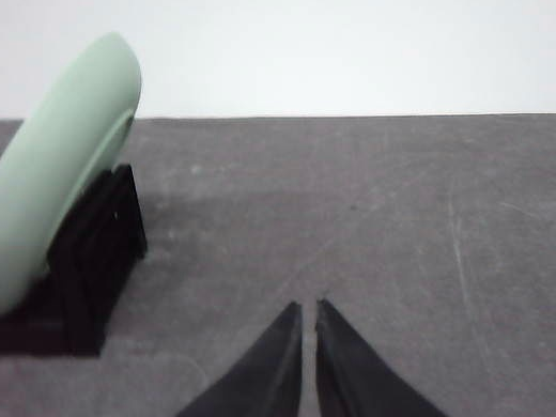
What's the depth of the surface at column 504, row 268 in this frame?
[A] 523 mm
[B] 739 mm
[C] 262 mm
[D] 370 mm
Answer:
D
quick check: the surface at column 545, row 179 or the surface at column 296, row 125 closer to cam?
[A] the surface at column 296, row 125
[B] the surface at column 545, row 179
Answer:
B
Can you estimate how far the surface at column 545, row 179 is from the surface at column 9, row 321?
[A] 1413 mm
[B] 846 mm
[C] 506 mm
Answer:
C
